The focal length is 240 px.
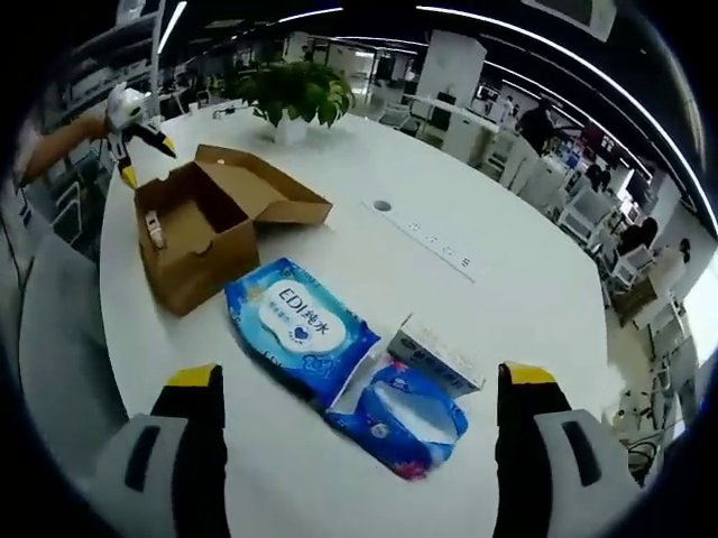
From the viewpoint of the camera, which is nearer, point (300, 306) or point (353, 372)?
point (353, 372)

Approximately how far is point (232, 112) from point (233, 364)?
1340 millimetres

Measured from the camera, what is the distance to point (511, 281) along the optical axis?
415mm

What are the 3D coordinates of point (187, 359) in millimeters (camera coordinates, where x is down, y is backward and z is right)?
(120, -223, -219)

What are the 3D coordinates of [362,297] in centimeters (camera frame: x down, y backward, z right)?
(4.7, -33.9, 0.3)

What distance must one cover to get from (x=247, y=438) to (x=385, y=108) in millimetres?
3057

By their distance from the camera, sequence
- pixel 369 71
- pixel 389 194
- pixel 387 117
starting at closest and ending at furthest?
1. pixel 389 194
2. pixel 387 117
3. pixel 369 71

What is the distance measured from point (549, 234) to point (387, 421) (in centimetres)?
78.8

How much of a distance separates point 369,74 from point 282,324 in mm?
6095

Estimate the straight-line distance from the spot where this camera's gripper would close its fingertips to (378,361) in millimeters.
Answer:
118

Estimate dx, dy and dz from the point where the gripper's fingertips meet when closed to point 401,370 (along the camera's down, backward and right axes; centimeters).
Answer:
(5.6, -10.0, 3.1)

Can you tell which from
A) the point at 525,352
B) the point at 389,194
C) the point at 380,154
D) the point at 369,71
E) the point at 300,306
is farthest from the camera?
the point at 369,71

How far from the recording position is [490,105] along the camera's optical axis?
11.431 feet

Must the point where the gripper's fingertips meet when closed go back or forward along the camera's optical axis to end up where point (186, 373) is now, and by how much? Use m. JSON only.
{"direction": "back", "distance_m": 0.049}

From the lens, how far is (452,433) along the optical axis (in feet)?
0.570

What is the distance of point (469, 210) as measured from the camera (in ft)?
1.872

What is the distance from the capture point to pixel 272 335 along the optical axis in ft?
0.782

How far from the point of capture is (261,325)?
24.4 centimetres

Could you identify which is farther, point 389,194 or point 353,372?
point 389,194

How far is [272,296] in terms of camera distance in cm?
26.6

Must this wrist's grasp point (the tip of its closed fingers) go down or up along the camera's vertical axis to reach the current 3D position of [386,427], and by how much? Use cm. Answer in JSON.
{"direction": "down", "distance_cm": 9.3}

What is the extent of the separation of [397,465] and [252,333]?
0.690 ft

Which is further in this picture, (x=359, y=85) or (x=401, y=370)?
(x=359, y=85)

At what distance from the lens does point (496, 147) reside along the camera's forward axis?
89.33 inches

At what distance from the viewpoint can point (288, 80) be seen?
1.587 feet

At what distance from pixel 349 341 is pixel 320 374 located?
0.052 meters

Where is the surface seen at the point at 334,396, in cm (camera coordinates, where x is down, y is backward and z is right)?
(12.9, -20.5, -2.5)
